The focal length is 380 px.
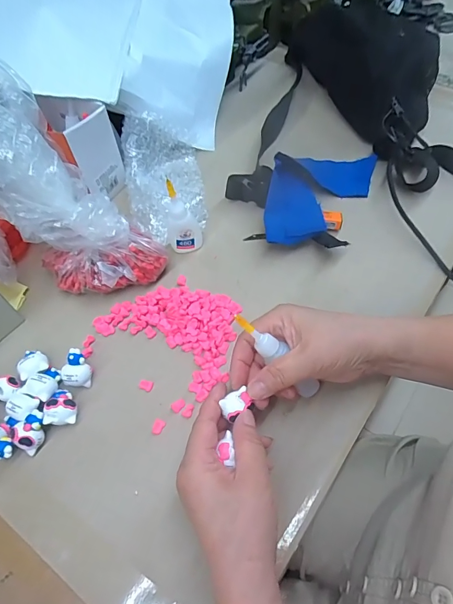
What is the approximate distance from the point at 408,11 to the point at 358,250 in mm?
587

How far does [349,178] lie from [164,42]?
0.292 m

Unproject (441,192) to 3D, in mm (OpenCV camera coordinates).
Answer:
(267, -134, 482)

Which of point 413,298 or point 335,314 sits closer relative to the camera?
point 335,314

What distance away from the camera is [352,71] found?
1.633 ft

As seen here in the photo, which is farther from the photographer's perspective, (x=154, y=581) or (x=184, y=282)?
(x=184, y=282)

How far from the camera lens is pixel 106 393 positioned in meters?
0.339

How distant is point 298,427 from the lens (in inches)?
12.54

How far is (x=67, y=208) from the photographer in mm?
354

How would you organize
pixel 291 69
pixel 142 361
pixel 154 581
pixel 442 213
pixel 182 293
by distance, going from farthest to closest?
1. pixel 291 69
2. pixel 442 213
3. pixel 182 293
4. pixel 142 361
5. pixel 154 581

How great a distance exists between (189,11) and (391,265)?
44.5 centimetres

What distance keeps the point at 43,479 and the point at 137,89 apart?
16.89 inches

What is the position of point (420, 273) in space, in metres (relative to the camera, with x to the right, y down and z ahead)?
(0.211, -0.030, 0.416)

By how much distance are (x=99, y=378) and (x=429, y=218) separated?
1.437ft

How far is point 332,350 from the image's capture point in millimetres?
279

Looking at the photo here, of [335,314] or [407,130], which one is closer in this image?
[335,314]

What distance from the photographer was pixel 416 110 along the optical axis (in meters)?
0.512

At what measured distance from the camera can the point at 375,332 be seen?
288 millimetres

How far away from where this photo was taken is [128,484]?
293mm

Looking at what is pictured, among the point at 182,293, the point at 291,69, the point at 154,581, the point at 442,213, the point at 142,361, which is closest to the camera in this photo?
the point at 154,581

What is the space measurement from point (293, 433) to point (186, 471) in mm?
111

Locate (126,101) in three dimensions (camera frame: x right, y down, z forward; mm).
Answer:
(-116, -233, 471)

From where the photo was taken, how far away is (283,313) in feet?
0.986
